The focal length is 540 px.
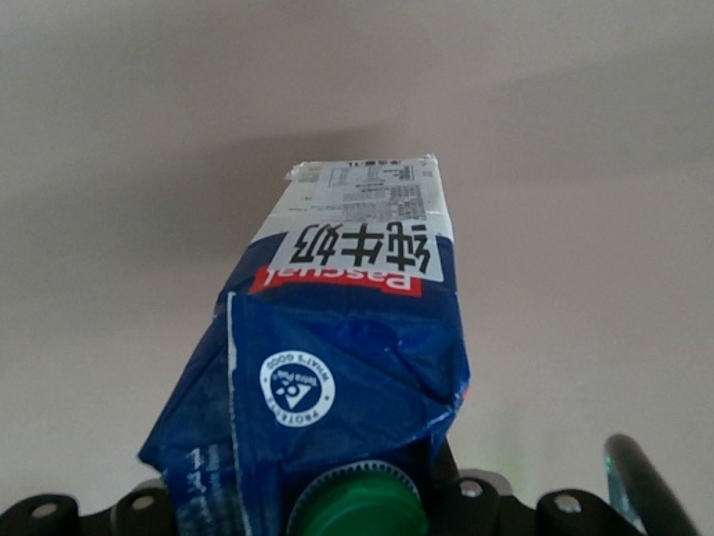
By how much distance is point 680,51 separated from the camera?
360 millimetres

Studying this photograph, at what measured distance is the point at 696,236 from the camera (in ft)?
1.443

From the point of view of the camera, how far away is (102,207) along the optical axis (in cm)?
43.4

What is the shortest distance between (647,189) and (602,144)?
2.31 inches

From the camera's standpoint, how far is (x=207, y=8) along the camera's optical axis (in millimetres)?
352

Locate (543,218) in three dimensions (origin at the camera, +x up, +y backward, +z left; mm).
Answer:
(40, -433, -153)

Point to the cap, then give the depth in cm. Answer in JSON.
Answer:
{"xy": [355, 521], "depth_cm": 11.1}

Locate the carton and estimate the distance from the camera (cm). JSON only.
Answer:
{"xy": [341, 328], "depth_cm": 12.7}

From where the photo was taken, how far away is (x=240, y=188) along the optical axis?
1.388ft

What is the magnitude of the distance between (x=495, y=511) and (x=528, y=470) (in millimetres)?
557

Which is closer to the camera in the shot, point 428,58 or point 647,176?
point 428,58

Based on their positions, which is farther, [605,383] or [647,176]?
[605,383]

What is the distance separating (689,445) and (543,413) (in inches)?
7.16

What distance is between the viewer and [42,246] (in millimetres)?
455

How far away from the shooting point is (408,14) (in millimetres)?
351

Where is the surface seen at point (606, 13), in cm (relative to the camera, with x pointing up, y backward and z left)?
(17.2, -34.7, -16.9)

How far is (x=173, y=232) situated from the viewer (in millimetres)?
446

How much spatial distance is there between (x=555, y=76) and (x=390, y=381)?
32.5 centimetres

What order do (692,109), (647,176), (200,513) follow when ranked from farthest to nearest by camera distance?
(647,176) → (692,109) → (200,513)
